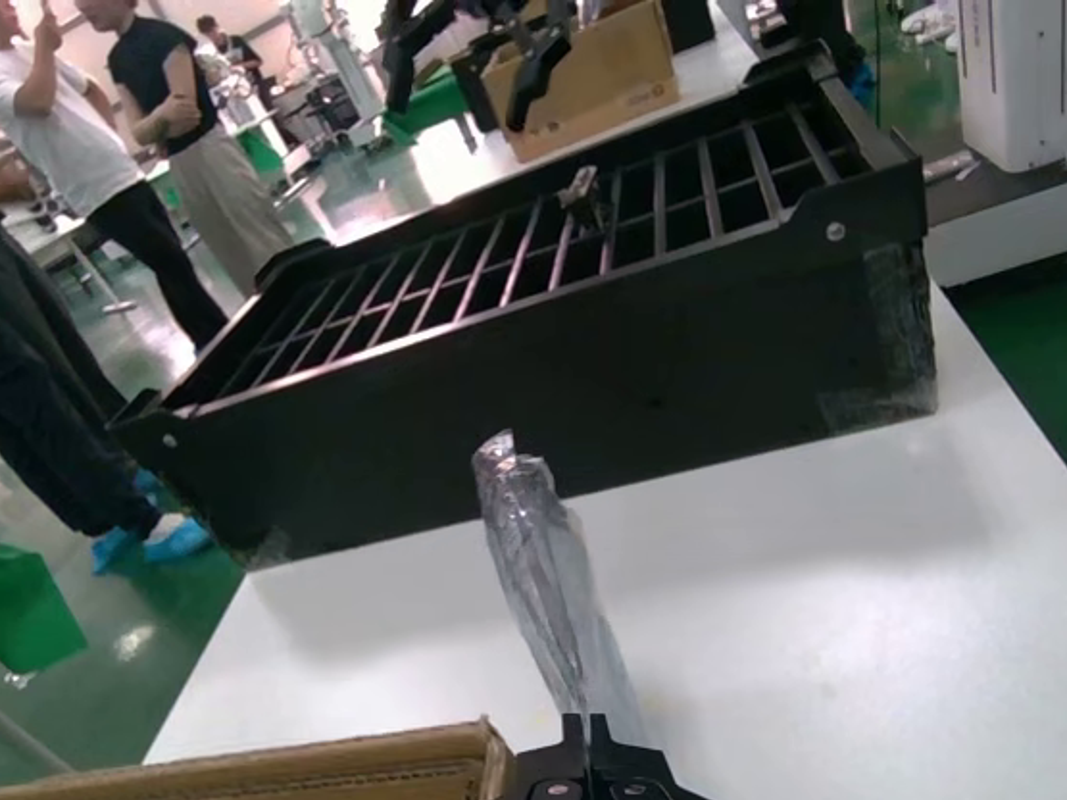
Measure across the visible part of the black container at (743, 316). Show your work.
Actual size ≈ 56.4 cm
Edge pixels: (131, 406), (926, 219)
Apparent size = √((926 − 131)² + (406 − 219)²) = 817 px
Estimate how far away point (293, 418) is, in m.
0.542
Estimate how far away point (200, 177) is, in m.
2.643
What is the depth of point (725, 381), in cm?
49.5
